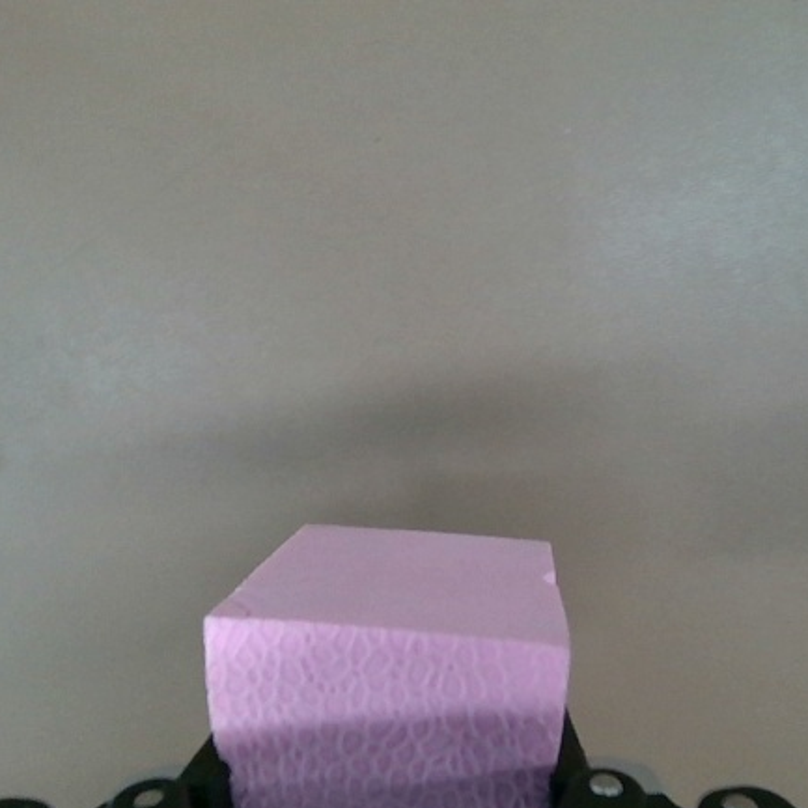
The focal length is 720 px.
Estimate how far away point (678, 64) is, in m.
0.29
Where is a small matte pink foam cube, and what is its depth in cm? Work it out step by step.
Pixel: (389, 667)
Endpoints: (209, 709), (561, 712)
Span in pixels = √((561 - 209)² + (712 - 709)²) = 352 px
Real span ≈ 5.9 cm
Distance = focal length × real span / span in pixels = 720 × 5.9 / 352 = 12.1 cm
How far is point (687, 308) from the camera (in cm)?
30.6
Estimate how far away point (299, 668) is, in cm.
11.9
